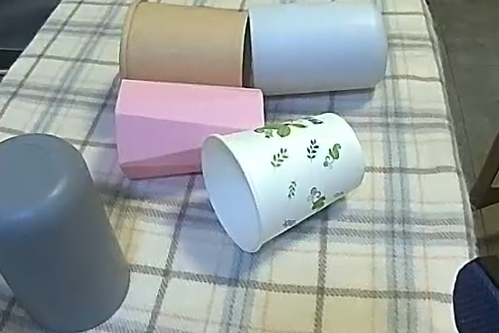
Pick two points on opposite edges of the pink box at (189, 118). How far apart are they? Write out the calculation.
Real span ≈ 5.9 cm
Endpoints: (189, 84), (189, 174)
Span in pixels = 174 − 84 = 90 px
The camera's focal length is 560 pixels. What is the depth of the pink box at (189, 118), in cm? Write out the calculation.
Depth = focal length × real span ÷ span in pixels = 560 × 5.9 ÷ 90 = 36.7 cm
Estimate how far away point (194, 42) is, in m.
0.39
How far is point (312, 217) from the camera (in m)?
0.35
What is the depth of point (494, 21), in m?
1.39
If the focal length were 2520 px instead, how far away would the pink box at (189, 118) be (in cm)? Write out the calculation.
Depth = focal length × real span ÷ span in pixels = 2520 × 5.9 ÷ 90 = 165.2 cm
